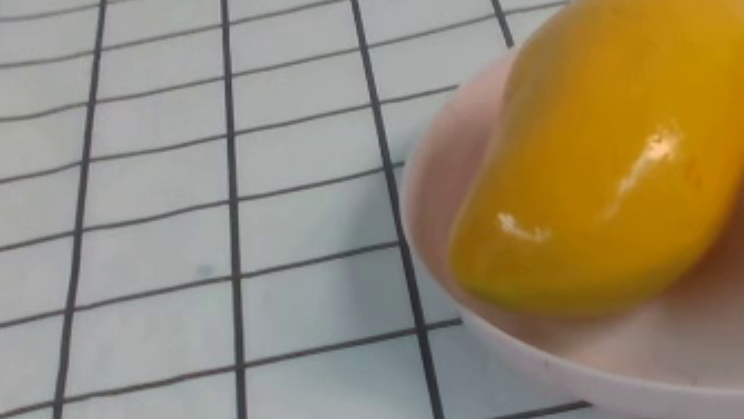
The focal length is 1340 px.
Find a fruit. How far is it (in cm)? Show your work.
Location: (640, 96)
Opposite edges: (503, 97), (740, 182)
Size in the image = √((740 − 503)² + (182 − 97)²) = 252 px
Physical size ≈ 6.0 cm
Depth = focal length × physical size ÷ size in the image = 1340 × 6.0 ÷ 252 = 31.9 cm
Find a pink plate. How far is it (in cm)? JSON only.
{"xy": [742, 348], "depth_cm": 31.6}
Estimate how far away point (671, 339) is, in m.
0.323
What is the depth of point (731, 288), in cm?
33.2
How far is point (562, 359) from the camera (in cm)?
29.4
